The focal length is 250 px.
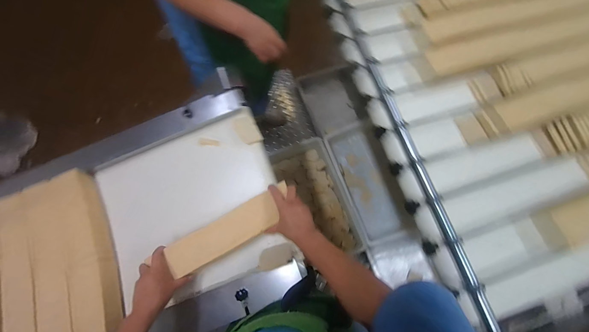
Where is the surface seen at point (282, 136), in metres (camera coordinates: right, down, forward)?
(-0.080, -0.192, 1.655)

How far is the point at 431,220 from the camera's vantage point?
0.586 metres

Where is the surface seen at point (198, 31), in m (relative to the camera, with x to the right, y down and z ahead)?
(-0.285, -0.397, 0.750)

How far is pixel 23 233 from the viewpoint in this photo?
61.3cm

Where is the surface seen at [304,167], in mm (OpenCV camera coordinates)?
(56, 11, 1478)

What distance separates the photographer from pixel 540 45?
0.652 metres

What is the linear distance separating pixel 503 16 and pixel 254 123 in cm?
73.8

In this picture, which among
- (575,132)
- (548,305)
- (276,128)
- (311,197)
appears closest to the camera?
(548,305)

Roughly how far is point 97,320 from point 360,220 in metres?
1.139

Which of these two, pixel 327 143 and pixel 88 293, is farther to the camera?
pixel 327 143

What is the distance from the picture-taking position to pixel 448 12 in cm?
71.4

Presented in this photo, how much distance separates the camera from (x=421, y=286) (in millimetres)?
307

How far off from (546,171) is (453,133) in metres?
0.203

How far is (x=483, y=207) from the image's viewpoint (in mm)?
587

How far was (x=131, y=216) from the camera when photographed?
25.12 inches

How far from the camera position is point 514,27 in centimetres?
67.5

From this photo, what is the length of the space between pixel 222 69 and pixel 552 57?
86.8 centimetres

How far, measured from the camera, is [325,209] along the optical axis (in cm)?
141.5

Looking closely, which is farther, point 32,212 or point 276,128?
point 276,128

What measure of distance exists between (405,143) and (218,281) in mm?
551

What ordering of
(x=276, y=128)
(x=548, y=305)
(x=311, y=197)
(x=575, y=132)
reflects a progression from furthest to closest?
(x=276, y=128), (x=311, y=197), (x=575, y=132), (x=548, y=305)

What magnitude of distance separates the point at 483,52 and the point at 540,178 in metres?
0.342

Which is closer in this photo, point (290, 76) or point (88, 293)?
point (88, 293)
